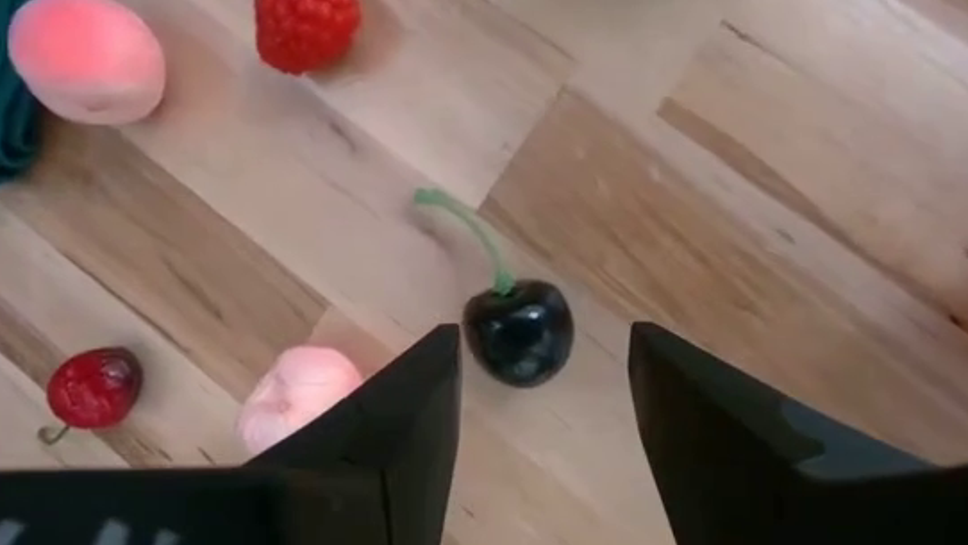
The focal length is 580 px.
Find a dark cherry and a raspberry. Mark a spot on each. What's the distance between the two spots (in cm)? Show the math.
Dark cherry: pixel (518, 331), depth ≈ 13.5 cm
Raspberry: pixel (306, 11), depth ≈ 12.8 cm
Difference across the image ≈ 8.6 cm
Depth difference = 13.5 − 12.8 = 0.7 cm
Total distance = √(difference across the image² + depth difference²) = √(8.6² + 0.7²) = 8.6 cm
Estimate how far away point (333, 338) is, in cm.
16.0
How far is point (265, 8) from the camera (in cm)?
13.1
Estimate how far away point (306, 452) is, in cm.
6.1
